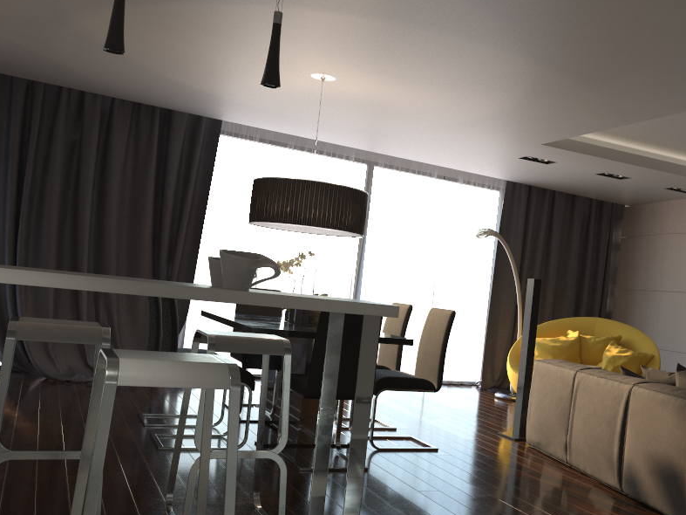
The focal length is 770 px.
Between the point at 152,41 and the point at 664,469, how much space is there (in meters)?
4.07

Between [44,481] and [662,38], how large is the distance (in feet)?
12.3

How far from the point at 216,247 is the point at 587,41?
15.7ft

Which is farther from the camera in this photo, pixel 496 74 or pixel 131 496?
pixel 496 74

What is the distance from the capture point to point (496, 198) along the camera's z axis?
9444 mm

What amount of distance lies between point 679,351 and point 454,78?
5141 mm

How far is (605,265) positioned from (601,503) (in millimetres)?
6182

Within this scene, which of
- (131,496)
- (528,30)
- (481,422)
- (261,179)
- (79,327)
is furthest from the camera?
(481,422)

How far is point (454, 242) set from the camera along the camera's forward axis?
913cm

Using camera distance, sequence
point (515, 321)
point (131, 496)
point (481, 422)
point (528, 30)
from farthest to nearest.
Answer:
point (515, 321)
point (481, 422)
point (528, 30)
point (131, 496)

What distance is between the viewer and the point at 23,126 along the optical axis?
711 centimetres

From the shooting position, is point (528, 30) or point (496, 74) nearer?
point (528, 30)

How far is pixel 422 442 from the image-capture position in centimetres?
537

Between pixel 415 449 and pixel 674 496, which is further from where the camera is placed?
pixel 415 449

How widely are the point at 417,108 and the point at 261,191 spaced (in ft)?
5.16

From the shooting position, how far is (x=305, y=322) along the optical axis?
5067 millimetres

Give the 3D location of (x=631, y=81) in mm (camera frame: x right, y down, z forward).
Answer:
(1787, -1094, 4608)

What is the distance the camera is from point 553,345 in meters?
7.59

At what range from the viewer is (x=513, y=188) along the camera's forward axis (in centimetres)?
918

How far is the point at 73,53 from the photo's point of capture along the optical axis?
5.78 metres

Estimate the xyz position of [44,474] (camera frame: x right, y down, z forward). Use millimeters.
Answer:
(-1426, 1046, 3882)

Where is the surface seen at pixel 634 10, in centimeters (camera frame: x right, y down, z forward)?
(139, -118, 354)

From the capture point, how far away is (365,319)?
8.56 ft
